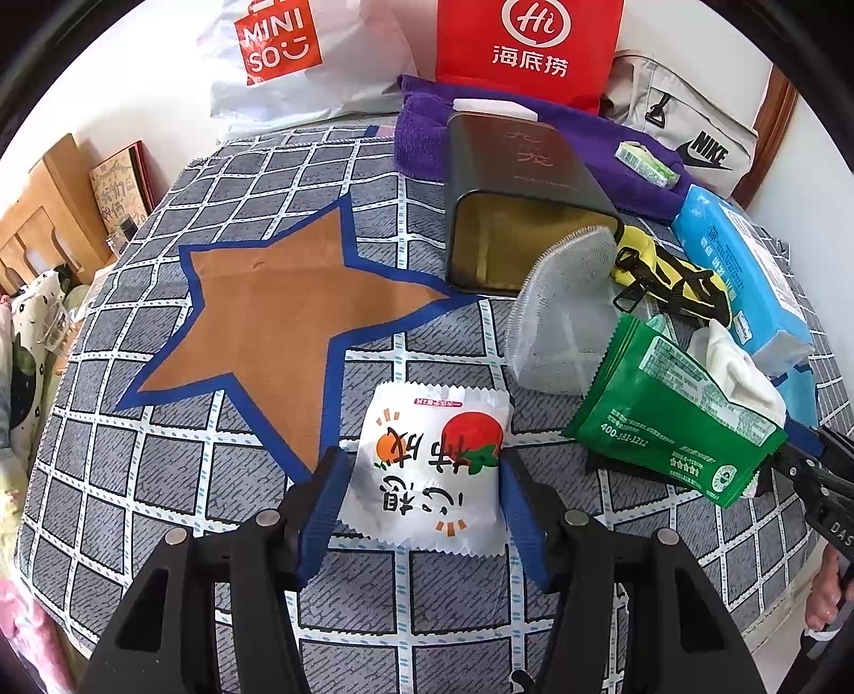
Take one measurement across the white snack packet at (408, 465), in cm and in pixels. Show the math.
Actual span ~ 5.0 cm
Opposite edges: (356, 461), (498, 474)
Apparent span = sqrt((498 - 356)**2 + (474 - 461)**2) = 143 px
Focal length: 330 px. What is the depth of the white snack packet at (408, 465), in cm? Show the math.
Distance from the camera = focal length * actual span / apparent span = 330 * 5.0 / 143 = 11.5 cm
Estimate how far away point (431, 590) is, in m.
0.10
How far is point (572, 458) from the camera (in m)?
0.12
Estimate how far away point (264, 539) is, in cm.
6.3
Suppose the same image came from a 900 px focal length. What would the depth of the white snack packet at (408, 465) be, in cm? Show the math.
Distance from the camera = focal length * actual span / apparent span = 900 * 5.0 / 143 = 31.5 cm
